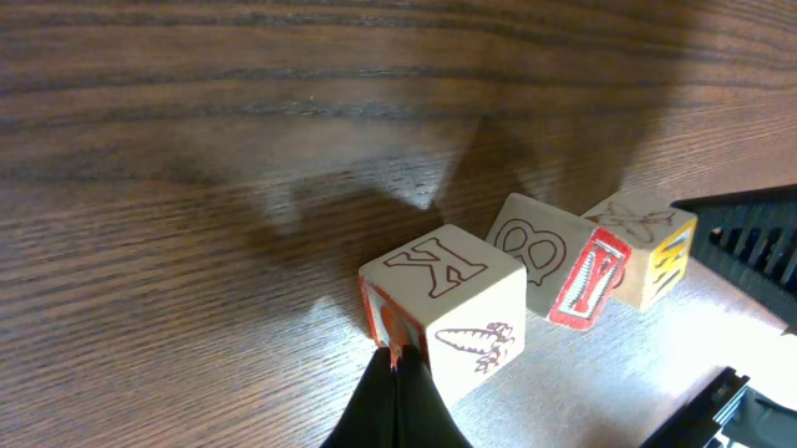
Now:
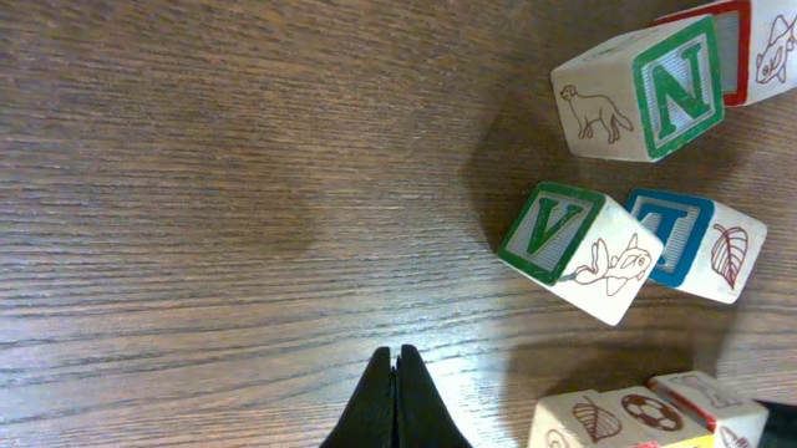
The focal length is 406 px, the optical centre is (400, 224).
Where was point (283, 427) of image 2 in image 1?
out of view
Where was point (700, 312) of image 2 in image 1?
[511, 46]
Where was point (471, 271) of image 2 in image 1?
out of view
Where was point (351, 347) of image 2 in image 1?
out of view
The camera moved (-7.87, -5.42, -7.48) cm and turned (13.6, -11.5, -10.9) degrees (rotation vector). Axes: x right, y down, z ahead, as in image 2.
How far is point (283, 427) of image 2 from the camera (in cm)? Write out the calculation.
Same point in image 1: out of view, so can't triangulate
Estimated depth ≈ 12.6 cm
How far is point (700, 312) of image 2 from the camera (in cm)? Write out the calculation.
Same point in image 1: (511, 46)
Lens distortion: small
With the camera's turn undone = (511, 46) rotated by (-13.6, 11.5, 10.9) degrees = (618, 173)
Shift in y = 173 - 312 = -139 px
Pixels from centre = 173 - 224 = -51 px
Depth = (focal length × move down - pixels from centre × move ahead) / shift = (406 × (-5.42) - (-51) × (-7.48)) / (-139) = (-2200.52 - 381.48) / (-139) = -2582 / (-139) = 18.6 cm
